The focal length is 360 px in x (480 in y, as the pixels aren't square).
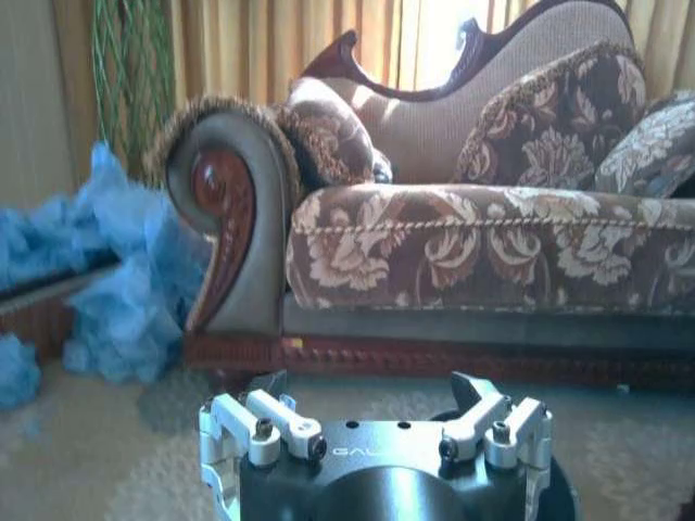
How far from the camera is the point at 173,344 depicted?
3.587 feet

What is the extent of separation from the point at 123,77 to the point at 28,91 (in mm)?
427

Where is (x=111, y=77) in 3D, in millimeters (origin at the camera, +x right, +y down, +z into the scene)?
(-1356, -782, 1970)

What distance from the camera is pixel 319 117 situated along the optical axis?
38.15 inches

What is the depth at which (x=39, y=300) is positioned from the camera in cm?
103.4

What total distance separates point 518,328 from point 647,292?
0.30 meters

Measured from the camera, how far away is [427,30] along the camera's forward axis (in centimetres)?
214.6

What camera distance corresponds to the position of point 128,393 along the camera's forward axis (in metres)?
1.00

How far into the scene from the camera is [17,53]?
1.76 metres

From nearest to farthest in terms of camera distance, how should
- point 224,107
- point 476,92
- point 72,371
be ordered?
point 224,107 < point 72,371 < point 476,92

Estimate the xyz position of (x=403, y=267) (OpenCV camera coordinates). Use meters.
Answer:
(0.121, 0.007, 0.851)

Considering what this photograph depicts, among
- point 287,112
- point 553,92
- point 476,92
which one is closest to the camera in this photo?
point 287,112

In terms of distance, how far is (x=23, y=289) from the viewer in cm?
102.8

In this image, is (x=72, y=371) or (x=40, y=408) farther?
(x=72, y=371)

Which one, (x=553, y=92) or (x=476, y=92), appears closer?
(x=553, y=92)

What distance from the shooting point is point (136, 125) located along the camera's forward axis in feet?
6.73

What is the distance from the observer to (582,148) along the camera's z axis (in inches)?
55.68

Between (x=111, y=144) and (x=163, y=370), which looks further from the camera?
(x=111, y=144)

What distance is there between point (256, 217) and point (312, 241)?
16.1 centimetres

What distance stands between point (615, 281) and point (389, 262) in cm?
55.6

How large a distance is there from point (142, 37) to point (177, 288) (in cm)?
146.9

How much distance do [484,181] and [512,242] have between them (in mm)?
607

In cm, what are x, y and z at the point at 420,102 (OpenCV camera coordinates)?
(32.4, -57.8, 169.3)
